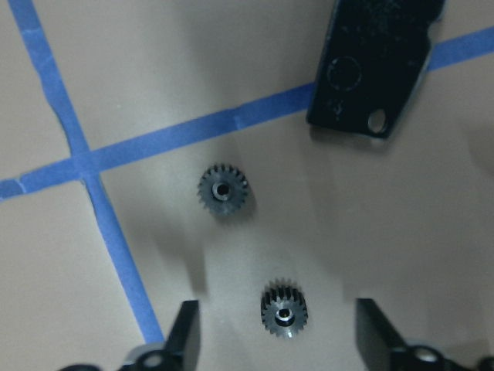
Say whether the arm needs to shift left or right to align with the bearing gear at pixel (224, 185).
Left.
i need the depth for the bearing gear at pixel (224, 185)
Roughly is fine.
~15 cm.
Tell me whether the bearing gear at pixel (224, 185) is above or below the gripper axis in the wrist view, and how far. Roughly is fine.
Up by 6 cm.
